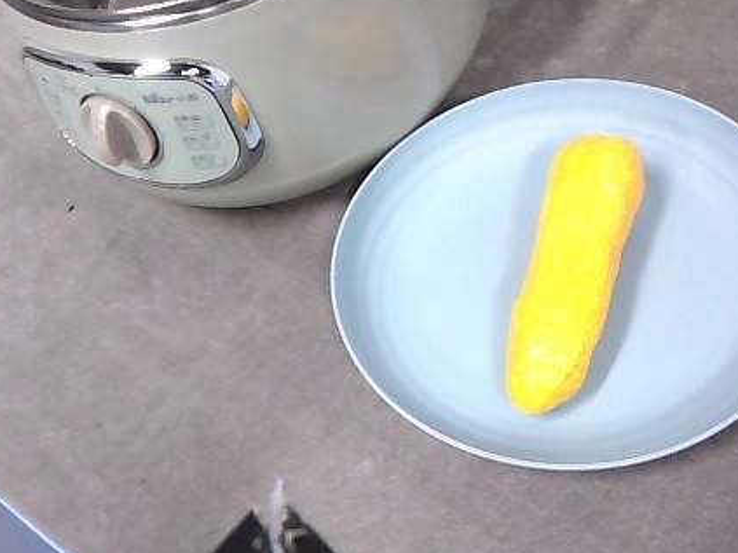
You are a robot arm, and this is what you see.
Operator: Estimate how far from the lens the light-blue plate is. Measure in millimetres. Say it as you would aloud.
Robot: Three hundred seventy-five millimetres
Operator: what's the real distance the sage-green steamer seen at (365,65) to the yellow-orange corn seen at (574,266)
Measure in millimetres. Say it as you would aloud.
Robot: One hundred twenty-six millimetres
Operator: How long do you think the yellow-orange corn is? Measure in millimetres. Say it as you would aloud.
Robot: One hundred twenty-nine millimetres
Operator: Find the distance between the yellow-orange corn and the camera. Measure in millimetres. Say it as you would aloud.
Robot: Three hundred twenty-six millimetres
